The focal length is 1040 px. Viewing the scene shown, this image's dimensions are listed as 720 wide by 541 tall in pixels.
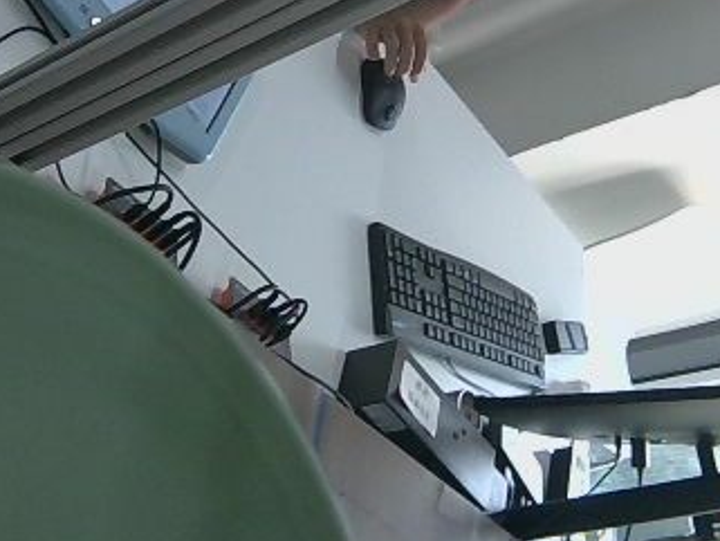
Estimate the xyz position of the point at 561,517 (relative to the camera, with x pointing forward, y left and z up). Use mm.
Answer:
(1278, -238, -290)

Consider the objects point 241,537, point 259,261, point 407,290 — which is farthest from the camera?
point 407,290

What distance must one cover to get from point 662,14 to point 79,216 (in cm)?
255.6

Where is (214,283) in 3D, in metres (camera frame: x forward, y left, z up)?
(1.019, 0.143, -0.013)

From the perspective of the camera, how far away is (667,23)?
2.54 meters

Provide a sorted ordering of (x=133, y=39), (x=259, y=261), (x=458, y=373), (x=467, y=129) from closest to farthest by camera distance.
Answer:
1. (x=133, y=39)
2. (x=259, y=261)
3. (x=458, y=373)
4. (x=467, y=129)

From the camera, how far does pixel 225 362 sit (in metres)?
0.21

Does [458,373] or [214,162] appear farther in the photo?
[458,373]

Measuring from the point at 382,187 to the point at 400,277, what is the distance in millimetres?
132

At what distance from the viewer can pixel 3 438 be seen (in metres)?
0.22

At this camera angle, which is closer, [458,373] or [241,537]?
[241,537]

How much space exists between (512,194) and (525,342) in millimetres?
279

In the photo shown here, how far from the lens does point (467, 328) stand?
1432 mm

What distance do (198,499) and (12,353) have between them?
4.9 centimetres

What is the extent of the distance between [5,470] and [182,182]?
0.82 metres

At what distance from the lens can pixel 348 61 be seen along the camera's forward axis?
137.0cm

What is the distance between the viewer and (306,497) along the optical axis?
7.95 inches

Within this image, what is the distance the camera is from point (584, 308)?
1871 millimetres

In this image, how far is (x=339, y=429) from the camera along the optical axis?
980mm

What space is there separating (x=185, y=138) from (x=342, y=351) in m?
0.33

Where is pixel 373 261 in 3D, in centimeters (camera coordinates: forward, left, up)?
(129.6, -1.6, 1.2)

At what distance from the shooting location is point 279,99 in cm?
120.6

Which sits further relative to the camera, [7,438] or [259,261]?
[259,261]
